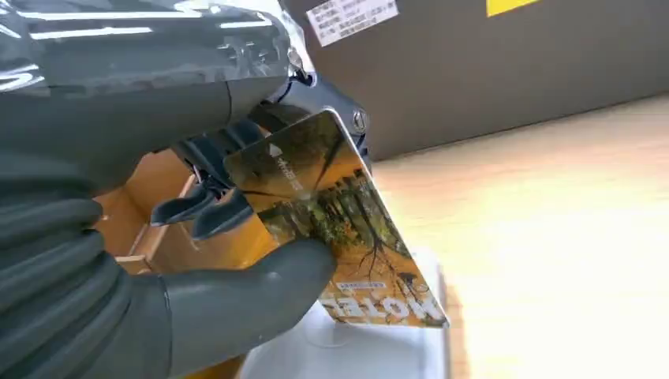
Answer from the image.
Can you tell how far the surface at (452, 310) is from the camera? 0.177 meters
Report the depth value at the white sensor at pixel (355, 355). 0.139 meters
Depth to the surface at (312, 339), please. 0.153 meters
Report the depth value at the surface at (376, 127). 0.309 meters
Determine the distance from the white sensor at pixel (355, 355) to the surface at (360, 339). 0.007 meters
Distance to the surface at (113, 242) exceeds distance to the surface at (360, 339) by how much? 0.083 meters
